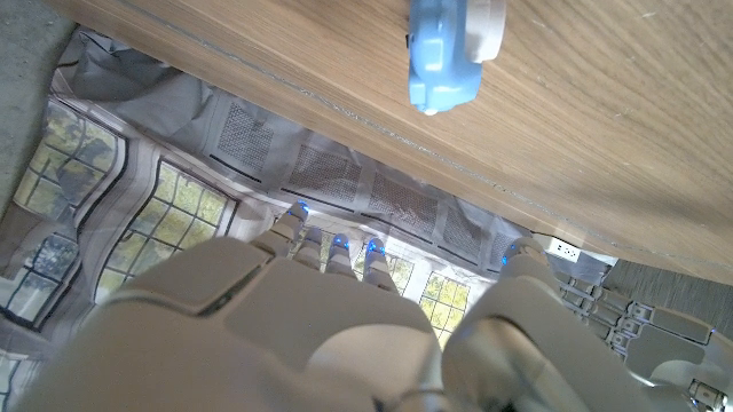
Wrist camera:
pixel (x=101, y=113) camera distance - 49.7 cm
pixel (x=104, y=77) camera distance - 51.4 cm
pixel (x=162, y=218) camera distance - 54.9 cm
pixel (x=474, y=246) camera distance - 81.1 cm
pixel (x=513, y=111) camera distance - 23.9 cm
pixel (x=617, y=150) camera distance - 23.7 cm
